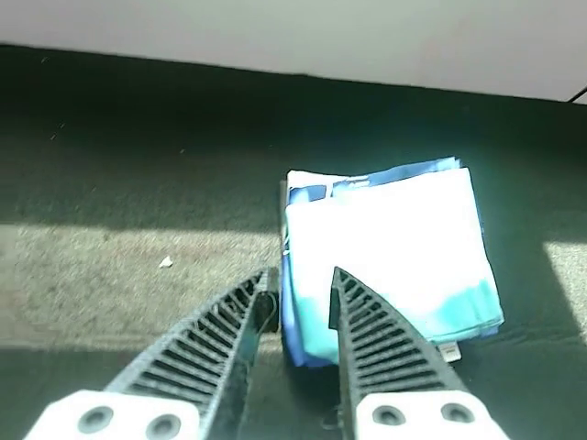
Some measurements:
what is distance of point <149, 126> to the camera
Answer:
Roughly 44.6 centimetres from the viewpoint.
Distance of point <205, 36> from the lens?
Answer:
I'd estimate 43.9 centimetres.
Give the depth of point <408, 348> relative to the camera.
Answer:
It's roughly 9.6 centimetres from the lens.
